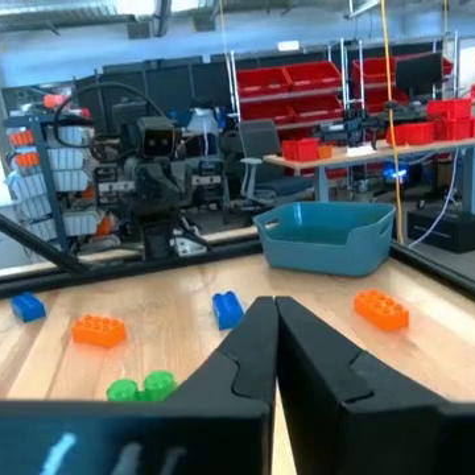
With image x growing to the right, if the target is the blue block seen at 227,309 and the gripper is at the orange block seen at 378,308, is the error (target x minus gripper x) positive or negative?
negative

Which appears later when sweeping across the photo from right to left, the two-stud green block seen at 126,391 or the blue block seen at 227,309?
the two-stud green block

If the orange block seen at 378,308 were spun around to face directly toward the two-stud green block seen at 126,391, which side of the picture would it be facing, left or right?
left

